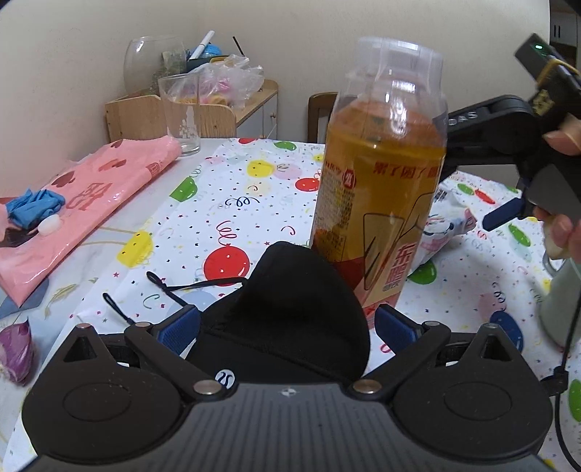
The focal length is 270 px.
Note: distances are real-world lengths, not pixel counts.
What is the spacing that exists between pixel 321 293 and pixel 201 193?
252mm

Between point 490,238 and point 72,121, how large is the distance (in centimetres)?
79.6

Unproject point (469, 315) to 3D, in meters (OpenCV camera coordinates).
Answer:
(0.166, 0.067, 0.202)

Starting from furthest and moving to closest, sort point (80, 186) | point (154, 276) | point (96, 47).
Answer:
point (96, 47) > point (80, 186) > point (154, 276)

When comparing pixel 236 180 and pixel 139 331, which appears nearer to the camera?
pixel 139 331

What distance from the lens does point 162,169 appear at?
1.231ft

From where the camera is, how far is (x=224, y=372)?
0.145m

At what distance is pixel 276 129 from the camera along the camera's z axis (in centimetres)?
106.6

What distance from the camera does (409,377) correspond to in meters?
0.064

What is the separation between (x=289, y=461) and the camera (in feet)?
0.122

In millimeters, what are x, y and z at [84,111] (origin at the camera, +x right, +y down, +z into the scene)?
(-464, -299, 437)

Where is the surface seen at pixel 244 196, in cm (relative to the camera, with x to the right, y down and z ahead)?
(-5.5, -5.7, 33.6)

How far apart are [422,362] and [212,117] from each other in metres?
0.554

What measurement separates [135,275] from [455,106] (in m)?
1.258

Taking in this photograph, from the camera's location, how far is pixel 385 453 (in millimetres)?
37

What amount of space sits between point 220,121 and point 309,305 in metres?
0.477

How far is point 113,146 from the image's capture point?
0.418 m

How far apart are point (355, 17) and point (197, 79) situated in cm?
79.1

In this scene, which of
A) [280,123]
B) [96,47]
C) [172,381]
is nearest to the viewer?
[172,381]

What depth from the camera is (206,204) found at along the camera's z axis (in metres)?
0.320

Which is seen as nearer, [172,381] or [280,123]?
[172,381]

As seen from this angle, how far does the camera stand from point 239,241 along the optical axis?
0.886 ft

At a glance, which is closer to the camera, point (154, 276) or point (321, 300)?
point (321, 300)
